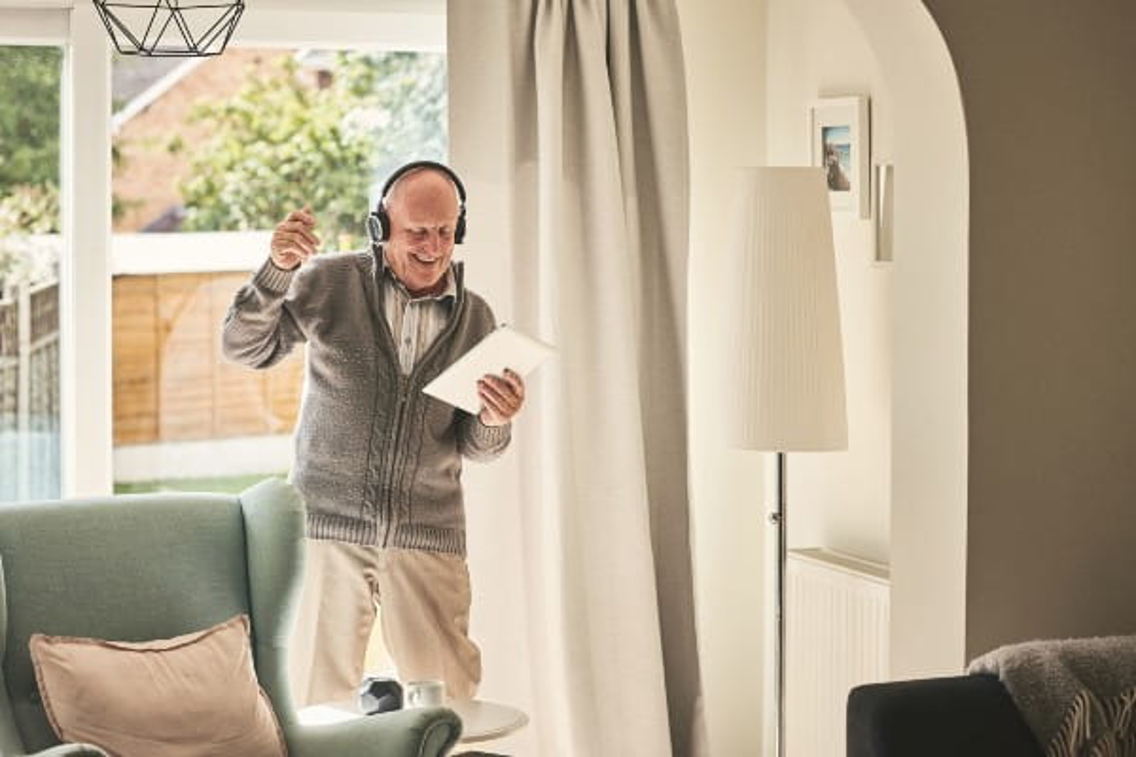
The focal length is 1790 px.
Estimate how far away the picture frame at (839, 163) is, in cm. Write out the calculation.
Endpoints: (852, 95), (856, 218)
Physical span ≈ 31.5 cm
Span in the image = sqrt((856 - 852)^2 + (218 - 95)^2) = 123 px
Distance from the camera = focal length * physical span / span in the image = 1790 * 31.5 / 123 = 458.4 cm
